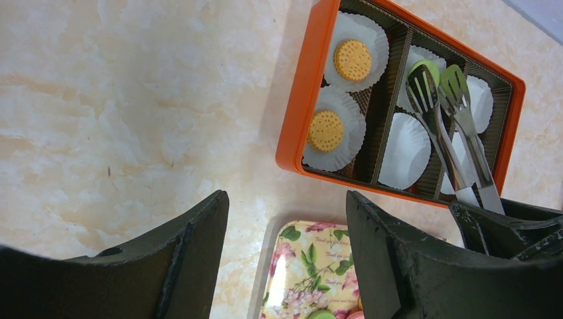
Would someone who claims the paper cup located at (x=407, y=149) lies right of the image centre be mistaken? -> no
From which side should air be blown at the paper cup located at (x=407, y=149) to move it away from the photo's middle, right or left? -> left
